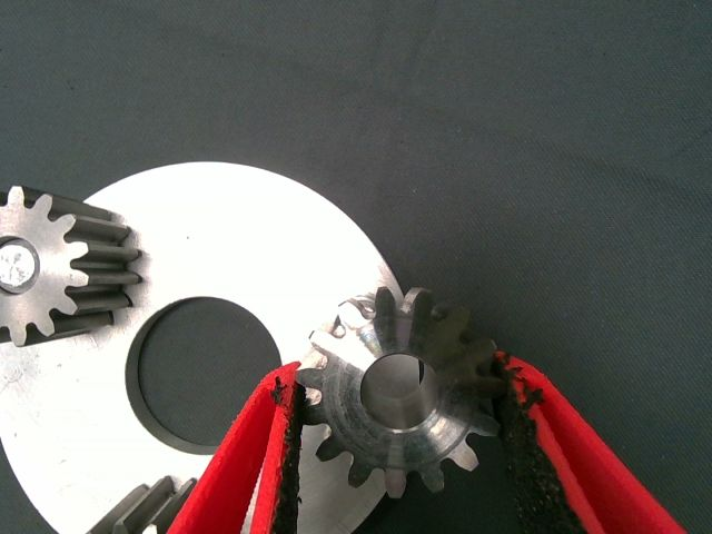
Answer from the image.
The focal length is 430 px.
If I drew a straight line from point 394,413 to the dark-faced fine-toothed steel smaller gear near 394,401, how long would it be?
3 millimetres.
From where this photo was taken, how far away is the dark-faced fine-toothed steel smaller gear near 394,401?
88 millimetres.
Tell me how far into the scene point 602,235 sits, measured from the camera.
150 millimetres.
what depth is point 189,115 at
148 millimetres.
Depth comparison between point 394,413 and point 296,201: which is farther?
Point 296,201.
